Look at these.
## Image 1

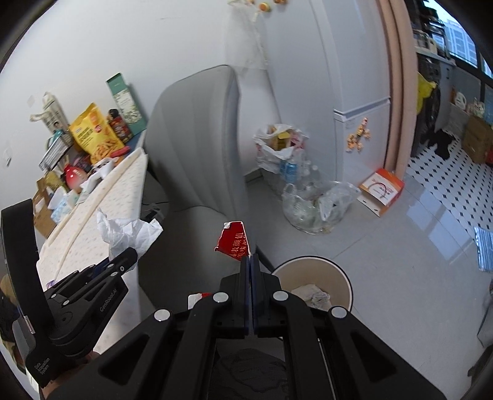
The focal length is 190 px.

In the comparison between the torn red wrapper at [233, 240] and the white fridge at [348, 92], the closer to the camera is the torn red wrapper.
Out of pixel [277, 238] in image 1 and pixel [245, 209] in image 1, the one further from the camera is pixel [277, 238] in image 1.
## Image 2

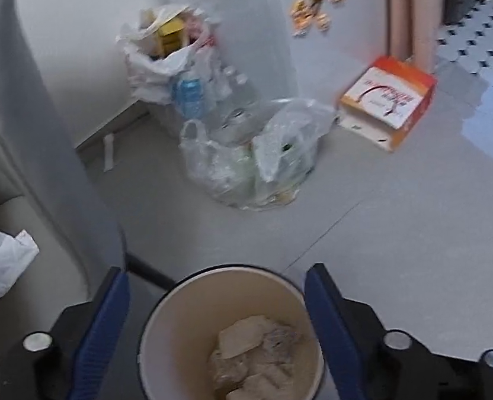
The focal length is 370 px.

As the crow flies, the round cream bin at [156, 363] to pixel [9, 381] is 45 cm.
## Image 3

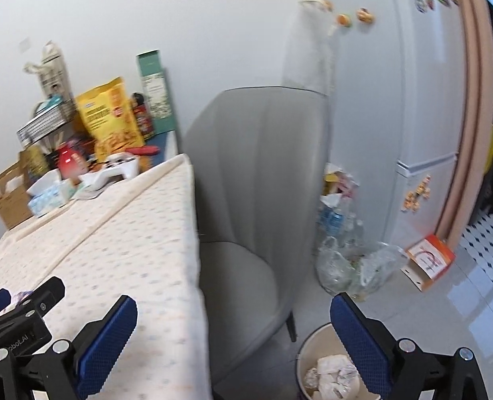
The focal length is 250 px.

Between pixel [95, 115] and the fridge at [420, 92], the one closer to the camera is the fridge at [420, 92].
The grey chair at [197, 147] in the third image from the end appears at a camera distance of 54 cm.
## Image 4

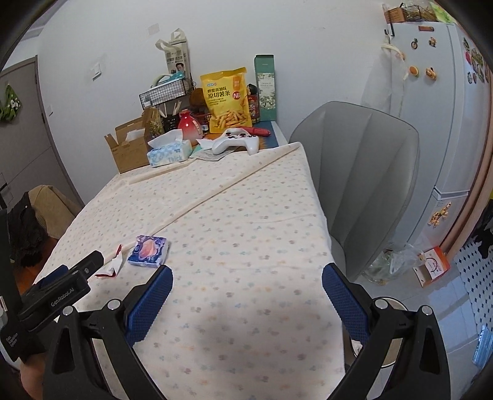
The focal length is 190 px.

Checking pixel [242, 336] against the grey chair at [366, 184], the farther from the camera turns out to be the grey chair at [366, 184].
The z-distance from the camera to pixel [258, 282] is 25 cm.
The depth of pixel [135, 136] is 56 cm.
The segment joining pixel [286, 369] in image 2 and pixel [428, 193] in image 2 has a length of 62 cm.
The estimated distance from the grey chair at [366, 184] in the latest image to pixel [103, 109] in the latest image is 147 cm.
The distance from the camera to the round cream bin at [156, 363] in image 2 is 46 cm.
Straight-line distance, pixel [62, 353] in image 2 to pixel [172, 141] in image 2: 117 cm.
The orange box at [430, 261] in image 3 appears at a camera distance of 92 cm.
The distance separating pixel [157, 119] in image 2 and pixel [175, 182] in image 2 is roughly 26 cm.
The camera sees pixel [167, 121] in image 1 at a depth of 55 cm.
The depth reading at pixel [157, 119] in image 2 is 122 cm.
